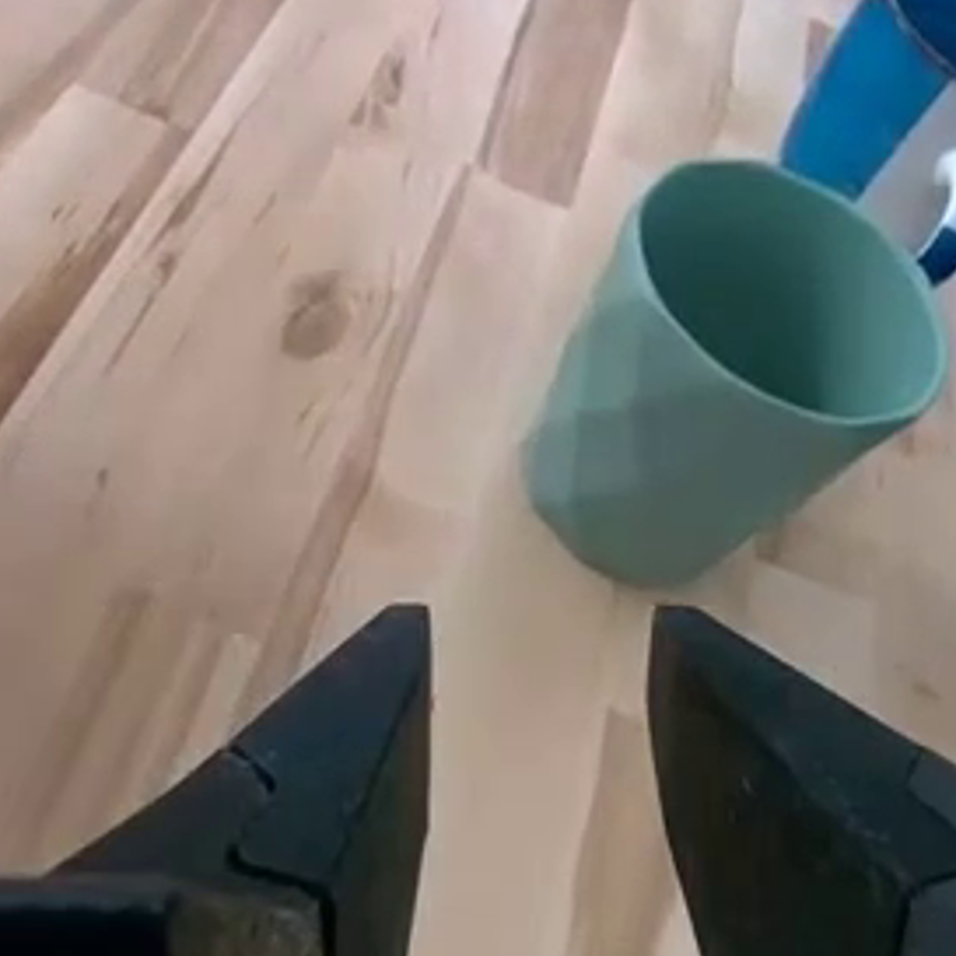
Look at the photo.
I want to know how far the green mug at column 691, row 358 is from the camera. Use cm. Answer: 26.2
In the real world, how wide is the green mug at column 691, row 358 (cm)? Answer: 7.8
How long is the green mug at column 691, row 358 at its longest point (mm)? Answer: 121
